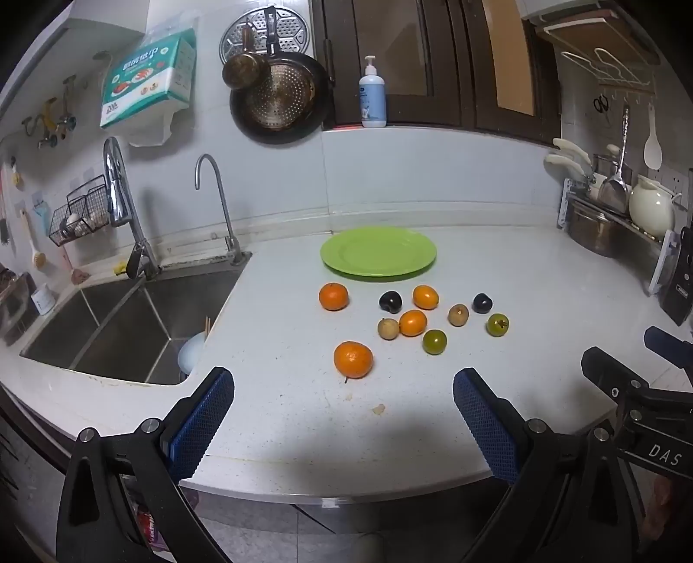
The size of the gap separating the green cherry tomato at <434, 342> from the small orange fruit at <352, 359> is 6.4 cm.
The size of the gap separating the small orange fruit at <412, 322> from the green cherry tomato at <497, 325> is 8.2 cm.
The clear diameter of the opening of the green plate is 19.0 cm.
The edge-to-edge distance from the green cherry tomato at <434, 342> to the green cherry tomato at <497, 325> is 6.6 cm.
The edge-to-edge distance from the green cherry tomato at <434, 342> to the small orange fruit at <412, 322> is 1.6 cm.
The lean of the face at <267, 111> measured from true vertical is 4°.
